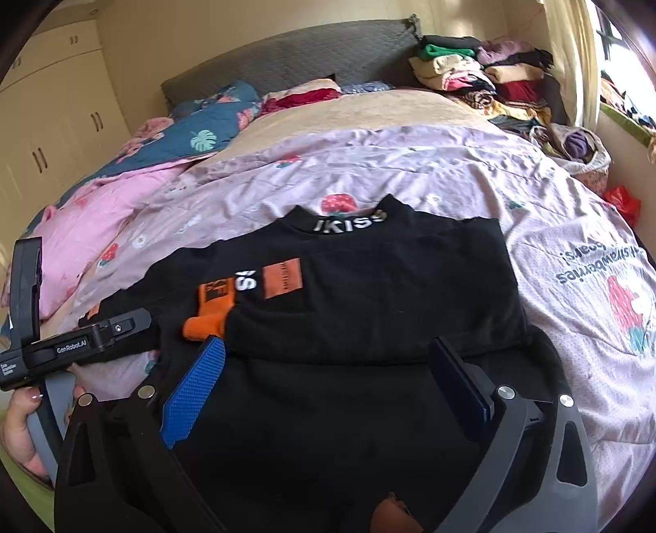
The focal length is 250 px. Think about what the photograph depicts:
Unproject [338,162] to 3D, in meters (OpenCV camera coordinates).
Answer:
(0.026, -0.221, 0.491)

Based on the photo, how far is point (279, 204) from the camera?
39.8 centimetres

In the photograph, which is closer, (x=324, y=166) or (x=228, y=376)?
(x=228, y=376)

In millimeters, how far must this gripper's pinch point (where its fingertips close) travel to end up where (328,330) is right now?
83

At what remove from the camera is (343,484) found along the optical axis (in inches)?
4.71

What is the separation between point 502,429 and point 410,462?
10.9cm

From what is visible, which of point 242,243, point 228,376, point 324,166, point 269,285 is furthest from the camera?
point 324,166

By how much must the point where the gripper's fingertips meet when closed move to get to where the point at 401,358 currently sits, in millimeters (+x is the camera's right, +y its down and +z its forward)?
(59, 35, 55)

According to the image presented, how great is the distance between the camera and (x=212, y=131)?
0.852m

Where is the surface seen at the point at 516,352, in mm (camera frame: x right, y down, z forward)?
(159, 70, 157)

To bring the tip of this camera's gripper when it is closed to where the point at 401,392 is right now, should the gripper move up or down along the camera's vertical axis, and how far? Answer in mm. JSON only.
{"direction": "down", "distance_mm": 55}

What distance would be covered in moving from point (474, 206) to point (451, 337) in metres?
0.221

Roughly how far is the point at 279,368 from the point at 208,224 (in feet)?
1.045

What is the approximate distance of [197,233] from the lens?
1.303ft

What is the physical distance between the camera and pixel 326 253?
281 mm

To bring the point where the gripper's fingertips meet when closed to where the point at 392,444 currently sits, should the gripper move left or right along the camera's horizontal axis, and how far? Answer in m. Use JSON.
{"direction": "right", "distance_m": 0.043}

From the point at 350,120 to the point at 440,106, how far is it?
419 mm

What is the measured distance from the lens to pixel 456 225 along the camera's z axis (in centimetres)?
27.4

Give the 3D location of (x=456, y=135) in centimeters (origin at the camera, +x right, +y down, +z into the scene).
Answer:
(31.9, -32.6, 49.1)

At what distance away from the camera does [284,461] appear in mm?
135

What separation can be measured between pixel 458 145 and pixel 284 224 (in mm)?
435

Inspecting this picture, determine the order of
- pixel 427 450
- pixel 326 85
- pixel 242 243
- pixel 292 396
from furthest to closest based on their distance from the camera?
pixel 326 85 → pixel 242 243 → pixel 292 396 → pixel 427 450

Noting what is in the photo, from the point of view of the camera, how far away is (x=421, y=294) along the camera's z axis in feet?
0.733

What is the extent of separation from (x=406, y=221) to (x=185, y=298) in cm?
28.7

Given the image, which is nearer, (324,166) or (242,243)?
(242,243)

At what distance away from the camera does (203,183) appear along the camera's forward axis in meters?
0.545

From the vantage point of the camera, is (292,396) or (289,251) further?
(289,251)
